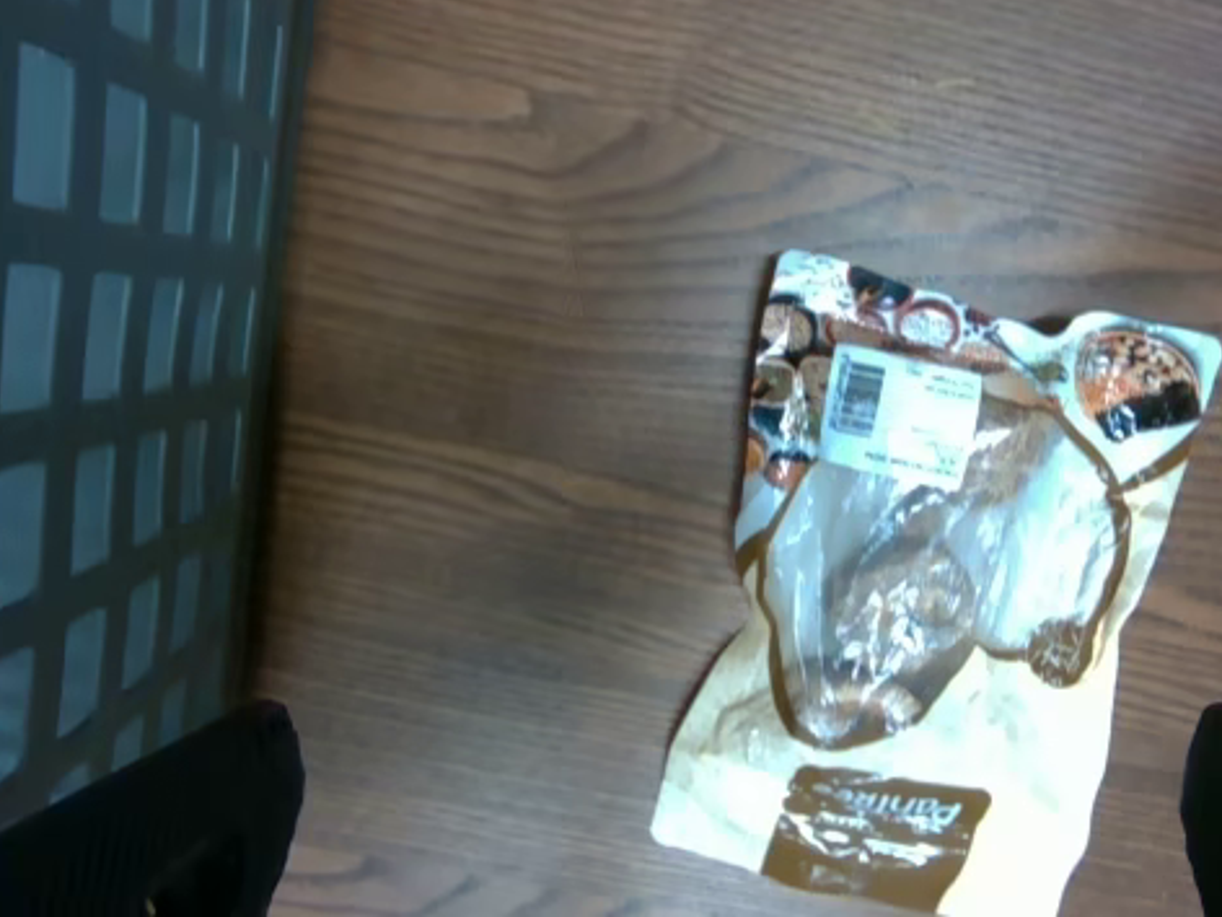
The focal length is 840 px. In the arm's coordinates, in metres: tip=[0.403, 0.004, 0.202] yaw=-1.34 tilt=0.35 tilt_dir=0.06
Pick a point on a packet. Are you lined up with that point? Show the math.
Packet: at (966, 452)
Spot straight below the gripper: (693, 483)
Offset right in the picture ≈ 0.091 m
Offset up in the picture ≈ 0.014 m
Picture right, in the arm's axes = (cos(yaw), sin(yaw)) = (cos(-1.34), sin(-1.34)) = (0.229, -0.973)
Picture up, in the arm's axes = (-sin(yaw), cos(yaw)) = (0.973, 0.229)
Move = offset right × picture right + offset up × picture up = 0.091 × (0.229, -0.973) + 0.014 × (0.973, 0.229) = (0.034, -0.085) m
New position = tip + move = (0.403, 0.004) + (0.034, -0.085) = (0.437, -0.081) m
Length of the move = √(0.034² + (-0.085)²) = 0.092 m
Lined up (within 0.02 m)? 0.092 ≥ 0.02, so no
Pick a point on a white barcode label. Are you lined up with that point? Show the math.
White barcode label: at (902, 402)
Spot straight below the gripper: (693, 483)
Offset right in the picture ≈ 0.069 m
Offset up in the picture ≈ 0.030 m
Picture right, in the arm's axes = (cos(yaw), sin(yaw)) = (cos(-1.34), sin(-1.34)) = (0.229, -0.973)
Picture up, in the arm's axes = (-sin(yaw), cos(yaw)) = (0.973, 0.229)
Move = offset right × picture right + offset up × picture up = 0.069 × (0.229, -0.973) + 0.030 × (0.973, 0.229) = (0.045, -0.060) m
New position = tip + move = (0.403, 0.004) + (0.045, -0.060) = (0.448, -0.056) m
Length of the move = √(0.045² + (-0.060)²) = 0.075 m
Lined up (within 0.02 m)? 0.075 ≥ 0.02, so no
